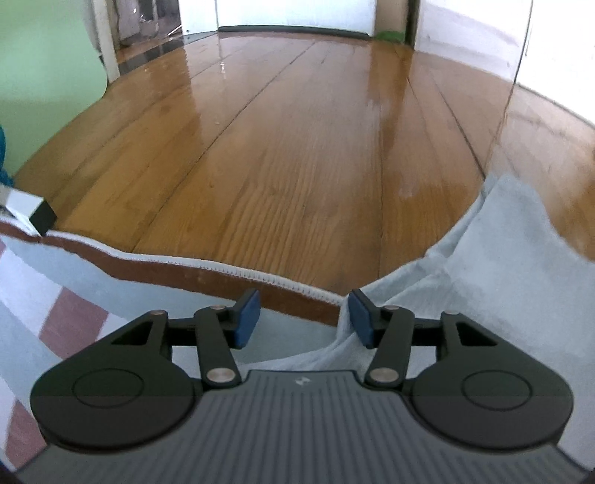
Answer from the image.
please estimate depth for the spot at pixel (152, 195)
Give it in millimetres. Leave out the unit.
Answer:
256
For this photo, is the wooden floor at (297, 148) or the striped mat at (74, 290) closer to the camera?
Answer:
striped mat
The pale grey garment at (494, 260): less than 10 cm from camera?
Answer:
No
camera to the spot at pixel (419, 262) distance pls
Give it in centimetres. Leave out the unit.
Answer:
18.4
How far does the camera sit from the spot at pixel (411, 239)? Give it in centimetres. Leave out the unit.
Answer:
22.2
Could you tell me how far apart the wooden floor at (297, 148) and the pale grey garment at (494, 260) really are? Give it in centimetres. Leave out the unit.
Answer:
23.8
